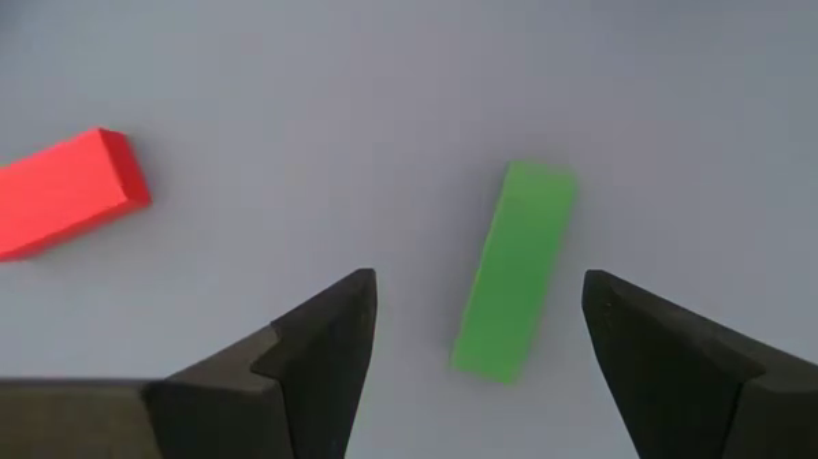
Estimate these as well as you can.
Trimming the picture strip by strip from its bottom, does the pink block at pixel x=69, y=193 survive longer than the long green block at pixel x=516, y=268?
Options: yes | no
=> yes
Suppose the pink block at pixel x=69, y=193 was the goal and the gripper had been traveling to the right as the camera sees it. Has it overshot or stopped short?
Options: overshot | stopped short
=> overshot
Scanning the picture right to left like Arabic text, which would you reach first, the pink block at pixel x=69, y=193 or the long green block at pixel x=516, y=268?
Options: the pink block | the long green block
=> the long green block
